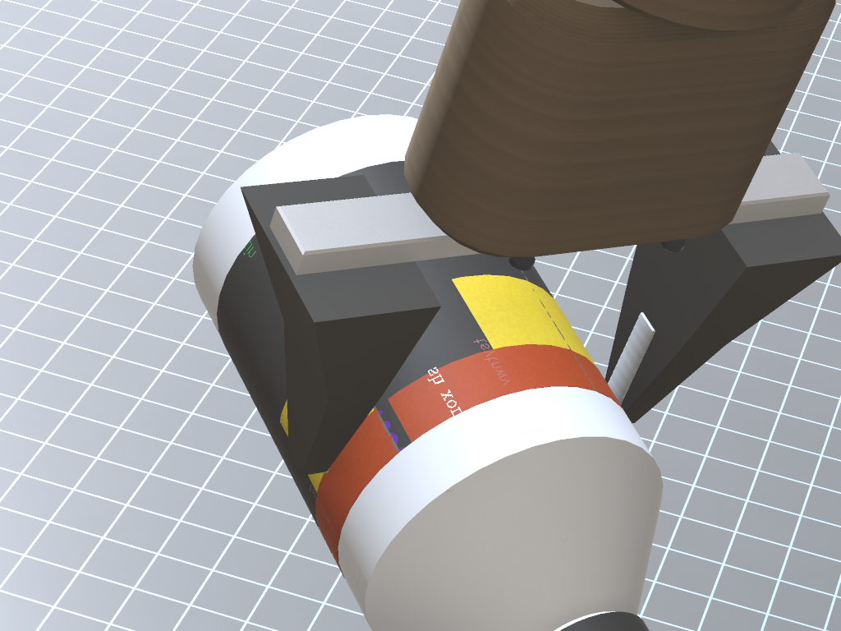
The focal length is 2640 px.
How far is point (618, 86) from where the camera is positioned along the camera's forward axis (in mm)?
460

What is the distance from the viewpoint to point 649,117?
18.52 inches

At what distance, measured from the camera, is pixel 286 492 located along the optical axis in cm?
95.5

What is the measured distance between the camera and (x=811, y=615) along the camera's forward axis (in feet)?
3.048

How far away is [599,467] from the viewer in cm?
52.2

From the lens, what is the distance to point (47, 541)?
91.8 centimetres

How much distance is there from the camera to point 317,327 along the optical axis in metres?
0.475

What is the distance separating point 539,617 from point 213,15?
2.553 feet

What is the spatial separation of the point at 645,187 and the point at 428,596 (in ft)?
0.312

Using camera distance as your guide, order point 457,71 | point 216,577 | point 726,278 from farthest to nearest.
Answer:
point 216,577, point 726,278, point 457,71

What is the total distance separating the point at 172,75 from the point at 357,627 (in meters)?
0.384

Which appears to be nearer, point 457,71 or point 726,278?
point 457,71

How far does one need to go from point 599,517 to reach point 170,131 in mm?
668

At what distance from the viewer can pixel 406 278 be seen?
0.488 m

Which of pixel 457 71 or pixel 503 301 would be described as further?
pixel 503 301

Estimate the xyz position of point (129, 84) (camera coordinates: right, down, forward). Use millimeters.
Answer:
(-131, -104, 1192)

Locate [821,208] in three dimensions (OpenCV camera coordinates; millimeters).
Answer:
(81, -22, 536)

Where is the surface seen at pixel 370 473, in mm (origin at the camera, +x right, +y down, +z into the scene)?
(-10, 31, 526)

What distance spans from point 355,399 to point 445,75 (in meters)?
0.070

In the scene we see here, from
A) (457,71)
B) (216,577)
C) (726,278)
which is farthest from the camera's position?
(216,577)

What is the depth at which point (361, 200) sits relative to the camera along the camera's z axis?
49.1 centimetres
